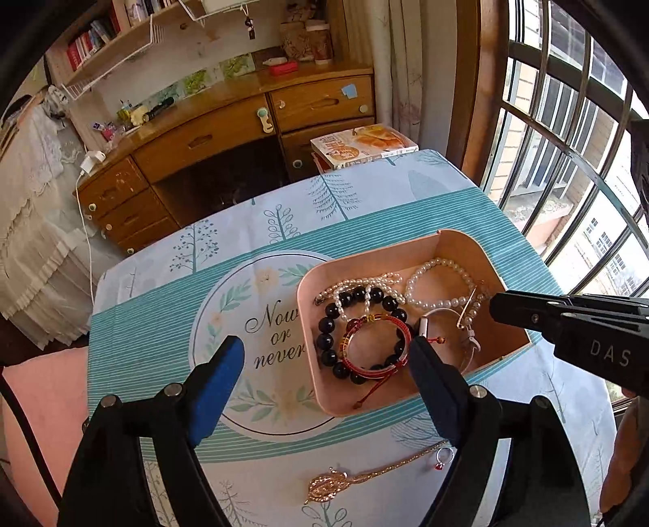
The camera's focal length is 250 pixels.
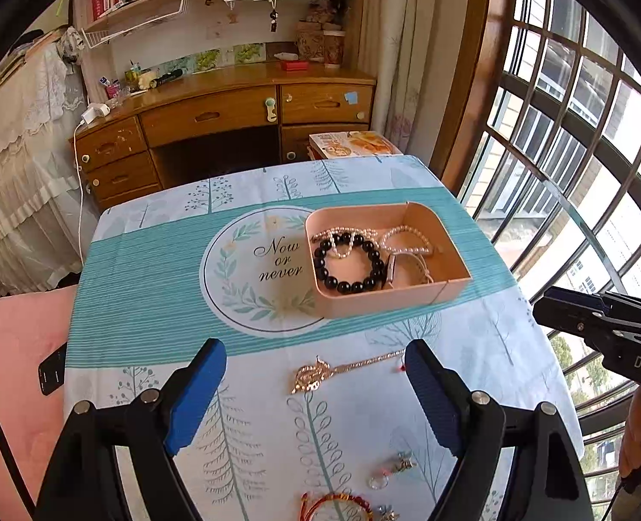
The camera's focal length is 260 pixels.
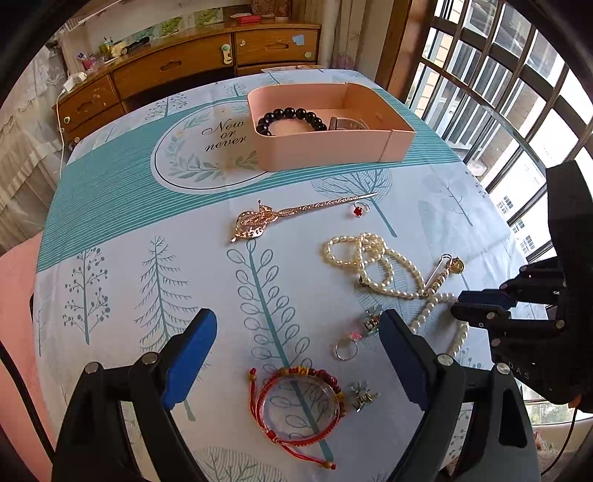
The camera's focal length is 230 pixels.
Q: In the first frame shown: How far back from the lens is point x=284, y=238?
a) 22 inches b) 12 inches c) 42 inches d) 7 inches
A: b
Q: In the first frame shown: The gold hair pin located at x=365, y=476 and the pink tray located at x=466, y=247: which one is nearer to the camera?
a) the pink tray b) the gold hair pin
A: b
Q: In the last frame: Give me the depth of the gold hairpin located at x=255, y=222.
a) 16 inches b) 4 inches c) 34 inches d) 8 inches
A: d
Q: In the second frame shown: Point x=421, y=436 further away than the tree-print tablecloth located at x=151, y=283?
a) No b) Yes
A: a
